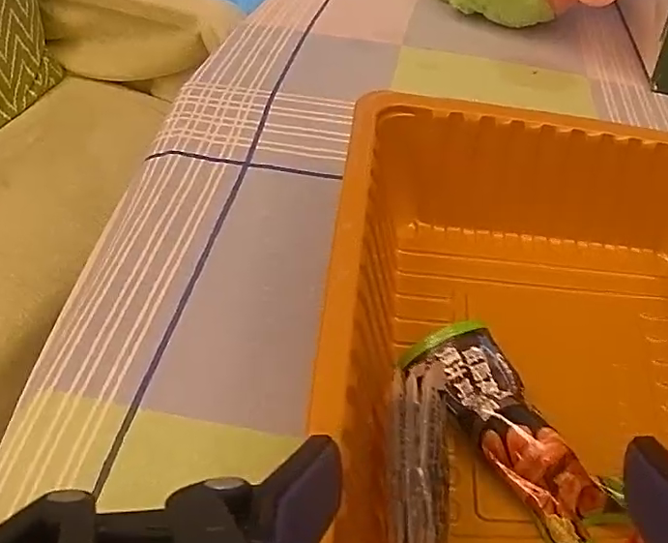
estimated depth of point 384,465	24.7 centimetres
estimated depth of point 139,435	29.1 centimetres
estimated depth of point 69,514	9.1 centimetres
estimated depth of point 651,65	51.8 centimetres
